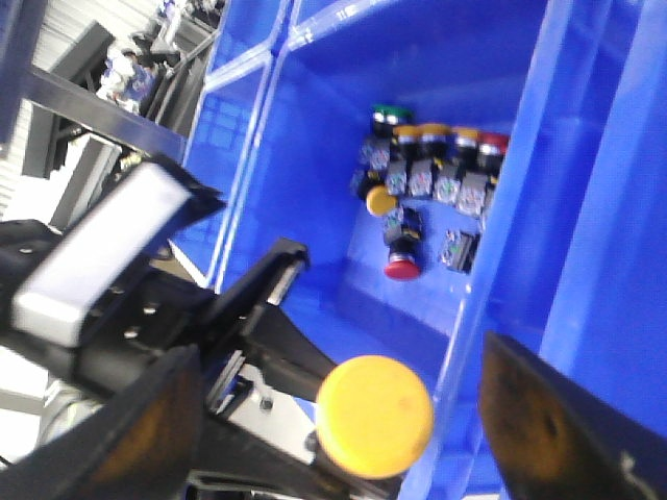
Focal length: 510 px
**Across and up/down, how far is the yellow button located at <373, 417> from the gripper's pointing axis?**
right 1.1 cm, down 4.0 cm

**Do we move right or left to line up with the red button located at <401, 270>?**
right

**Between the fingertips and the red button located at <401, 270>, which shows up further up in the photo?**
the red button located at <401, 270>

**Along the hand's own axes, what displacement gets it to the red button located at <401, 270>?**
right 7.1 cm, down 14.4 cm, forward 38.1 cm

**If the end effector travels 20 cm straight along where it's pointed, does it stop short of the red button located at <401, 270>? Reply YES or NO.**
YES

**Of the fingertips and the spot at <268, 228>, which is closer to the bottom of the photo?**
the fingertips

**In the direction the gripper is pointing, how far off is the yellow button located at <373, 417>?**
3.5 cm

